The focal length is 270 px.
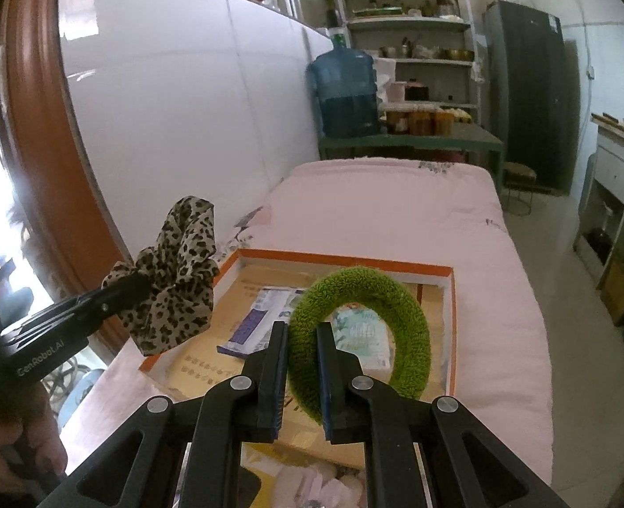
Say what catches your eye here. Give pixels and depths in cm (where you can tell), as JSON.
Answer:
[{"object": "springy green terry hair ring", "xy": [367, 332]}, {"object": "orange-rimmed shallow box", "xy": [450, 292], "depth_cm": 27.5}]

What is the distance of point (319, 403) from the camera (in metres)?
0.100

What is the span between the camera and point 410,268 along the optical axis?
308 mm

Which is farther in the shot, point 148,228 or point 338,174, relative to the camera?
point 338,174

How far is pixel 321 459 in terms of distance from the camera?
0.555ft

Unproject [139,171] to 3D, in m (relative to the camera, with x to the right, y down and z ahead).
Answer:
(-0.254, -0.124, 0.332)

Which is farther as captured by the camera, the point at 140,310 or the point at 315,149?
the point at 315,149

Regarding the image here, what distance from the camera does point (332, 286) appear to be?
0.408ft

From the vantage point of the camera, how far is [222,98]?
495mm

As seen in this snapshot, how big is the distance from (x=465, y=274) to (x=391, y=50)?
2043 mm

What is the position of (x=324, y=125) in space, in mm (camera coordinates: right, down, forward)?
(57, -570, 1121)

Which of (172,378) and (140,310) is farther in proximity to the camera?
(172,378)

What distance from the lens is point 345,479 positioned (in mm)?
156

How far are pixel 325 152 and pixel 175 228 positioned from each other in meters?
1.054

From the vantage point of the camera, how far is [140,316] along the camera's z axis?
0.158 m

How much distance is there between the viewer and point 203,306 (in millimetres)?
174

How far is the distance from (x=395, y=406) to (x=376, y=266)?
26.5 cm

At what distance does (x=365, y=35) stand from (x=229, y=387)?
2.450 metres
